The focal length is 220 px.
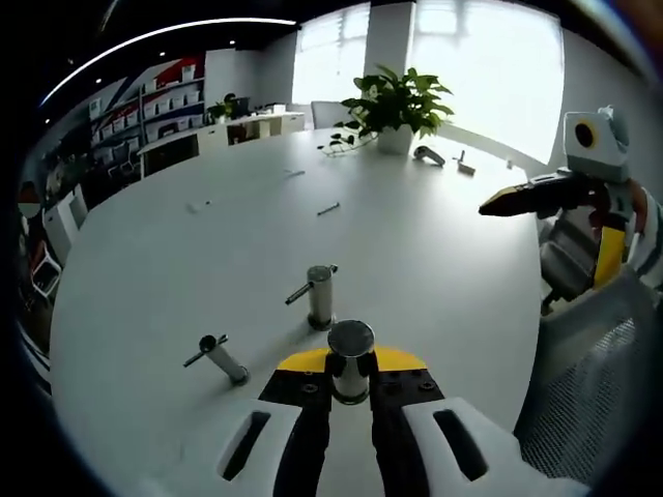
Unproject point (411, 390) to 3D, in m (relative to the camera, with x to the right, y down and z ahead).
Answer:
(0.024, 0.051, 0.068)

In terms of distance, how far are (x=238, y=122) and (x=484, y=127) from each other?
2.93m

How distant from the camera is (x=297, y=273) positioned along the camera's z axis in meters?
0.25

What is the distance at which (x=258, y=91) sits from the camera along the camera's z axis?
12.341ft

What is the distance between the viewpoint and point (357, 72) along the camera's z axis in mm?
2295

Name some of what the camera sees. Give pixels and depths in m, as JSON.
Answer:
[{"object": "bare pin", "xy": [351, 342], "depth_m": 0.087}]

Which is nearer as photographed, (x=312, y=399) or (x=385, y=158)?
(x=312, y=399)

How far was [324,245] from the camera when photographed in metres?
0.30

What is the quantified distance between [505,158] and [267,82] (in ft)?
15.37

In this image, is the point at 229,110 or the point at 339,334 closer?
the point at 339,334

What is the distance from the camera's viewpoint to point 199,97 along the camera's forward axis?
112.61 inches

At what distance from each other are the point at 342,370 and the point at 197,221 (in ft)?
1.24

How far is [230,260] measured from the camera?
26.1 cm

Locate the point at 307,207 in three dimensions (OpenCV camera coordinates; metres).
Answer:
(-0.070, -0.081, 0.378)

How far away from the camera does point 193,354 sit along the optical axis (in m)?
0.16

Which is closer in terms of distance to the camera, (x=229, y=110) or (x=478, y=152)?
(x=478, y=152)

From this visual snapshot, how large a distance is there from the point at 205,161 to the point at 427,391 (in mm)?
890

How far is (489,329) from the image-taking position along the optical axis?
201mm
